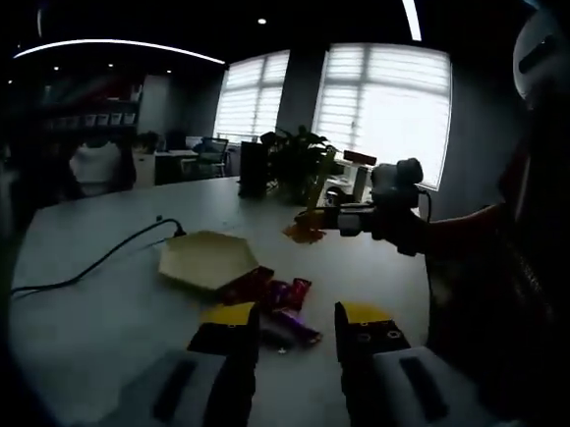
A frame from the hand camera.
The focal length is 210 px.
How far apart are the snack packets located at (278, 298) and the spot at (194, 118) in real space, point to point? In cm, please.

492.4

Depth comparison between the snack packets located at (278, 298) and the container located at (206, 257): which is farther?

container

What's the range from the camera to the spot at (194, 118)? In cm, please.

410.8

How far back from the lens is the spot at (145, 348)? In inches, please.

7.4

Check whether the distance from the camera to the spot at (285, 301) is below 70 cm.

Yes

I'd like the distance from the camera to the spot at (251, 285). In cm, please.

35.6

